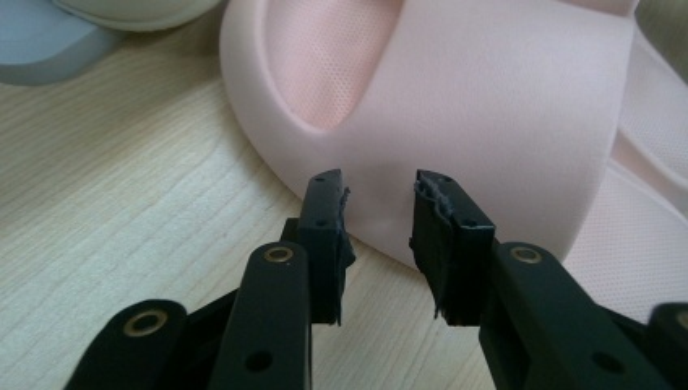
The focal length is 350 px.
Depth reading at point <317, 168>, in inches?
4.9 inches.
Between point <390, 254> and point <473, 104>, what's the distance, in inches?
2.6 inches.
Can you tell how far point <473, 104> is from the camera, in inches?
4.4 inches.
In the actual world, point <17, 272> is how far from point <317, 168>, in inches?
4.0 inches.
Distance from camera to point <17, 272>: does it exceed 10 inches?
No.
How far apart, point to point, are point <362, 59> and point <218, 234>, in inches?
3.6 inches.
